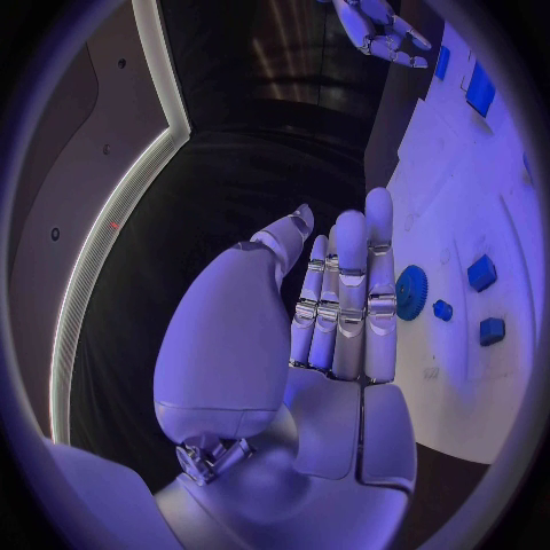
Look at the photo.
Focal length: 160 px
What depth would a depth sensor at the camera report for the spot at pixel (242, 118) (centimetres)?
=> 103.3 cm
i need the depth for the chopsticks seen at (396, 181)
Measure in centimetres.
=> Not in frame
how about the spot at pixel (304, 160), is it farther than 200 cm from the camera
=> No
